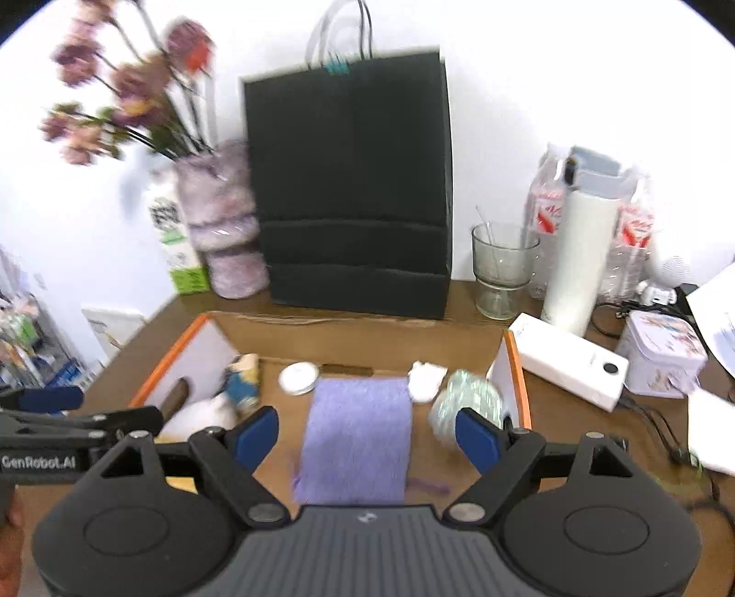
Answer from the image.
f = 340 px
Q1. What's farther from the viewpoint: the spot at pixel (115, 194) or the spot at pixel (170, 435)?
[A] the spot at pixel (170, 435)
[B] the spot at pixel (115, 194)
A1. B

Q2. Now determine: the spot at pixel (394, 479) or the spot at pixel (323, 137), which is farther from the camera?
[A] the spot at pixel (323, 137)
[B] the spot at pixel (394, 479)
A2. A

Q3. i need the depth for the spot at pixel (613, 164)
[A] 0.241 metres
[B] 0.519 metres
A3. A

